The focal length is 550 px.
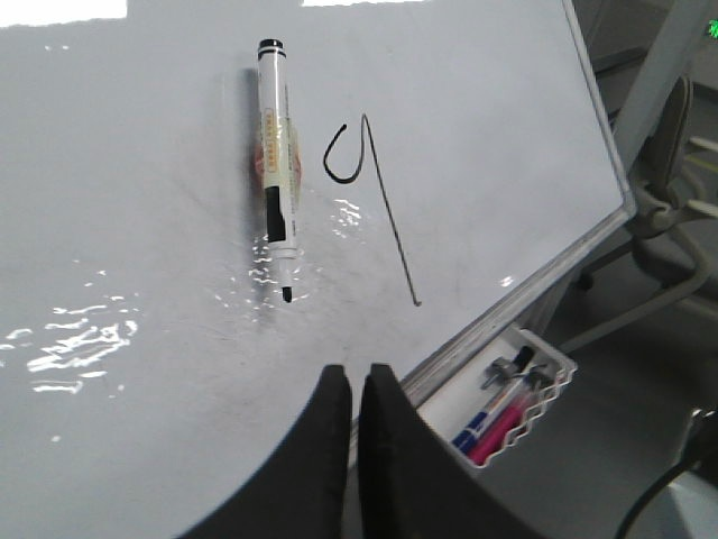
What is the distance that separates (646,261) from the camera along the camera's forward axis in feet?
4.85

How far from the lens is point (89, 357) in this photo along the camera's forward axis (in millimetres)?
232

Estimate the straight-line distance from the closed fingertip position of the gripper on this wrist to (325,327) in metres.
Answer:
0.20

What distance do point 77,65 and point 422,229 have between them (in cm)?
23.1

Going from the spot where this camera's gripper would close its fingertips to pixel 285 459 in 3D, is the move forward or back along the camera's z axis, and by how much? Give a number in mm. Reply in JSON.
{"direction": "back", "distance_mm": 39}

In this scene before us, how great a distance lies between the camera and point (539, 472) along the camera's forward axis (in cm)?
141.1

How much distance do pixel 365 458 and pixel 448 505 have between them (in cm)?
3.4

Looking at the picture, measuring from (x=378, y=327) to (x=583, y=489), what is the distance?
1.30m

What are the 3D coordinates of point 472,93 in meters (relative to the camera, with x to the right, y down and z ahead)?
(0.093, -0.126, 0.458)

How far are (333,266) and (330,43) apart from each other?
5.61 inches

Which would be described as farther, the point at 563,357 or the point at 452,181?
the point at 563,357

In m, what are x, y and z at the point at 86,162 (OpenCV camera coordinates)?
(-0.118, -0.037, 0.242)

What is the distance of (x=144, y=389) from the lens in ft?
0.80

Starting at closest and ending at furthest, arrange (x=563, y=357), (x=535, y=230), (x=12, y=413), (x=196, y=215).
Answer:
(x=12, y=413) < (x=196, y=215) < (x=535, y=230) < (x=563, y=357)

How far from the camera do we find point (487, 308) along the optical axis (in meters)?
0.43

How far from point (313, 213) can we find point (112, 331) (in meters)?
0.13

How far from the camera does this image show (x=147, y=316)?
0.25 metres

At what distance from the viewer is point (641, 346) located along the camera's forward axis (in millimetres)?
1886

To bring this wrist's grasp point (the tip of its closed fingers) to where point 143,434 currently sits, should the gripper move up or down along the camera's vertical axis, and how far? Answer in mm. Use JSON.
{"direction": "down", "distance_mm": 48}

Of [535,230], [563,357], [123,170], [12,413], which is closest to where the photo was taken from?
[12,413]

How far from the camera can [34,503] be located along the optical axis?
212 millimetres

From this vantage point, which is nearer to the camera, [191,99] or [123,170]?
[123,170]

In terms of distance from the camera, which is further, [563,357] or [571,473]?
[571,473]

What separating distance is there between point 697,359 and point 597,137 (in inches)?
63.45

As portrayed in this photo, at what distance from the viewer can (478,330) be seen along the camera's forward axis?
41.5 cm

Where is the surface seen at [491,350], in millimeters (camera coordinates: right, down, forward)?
(151, 119, 633)

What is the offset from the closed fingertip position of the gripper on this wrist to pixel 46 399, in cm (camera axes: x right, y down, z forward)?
(-12.3, 2.7, 10.3)
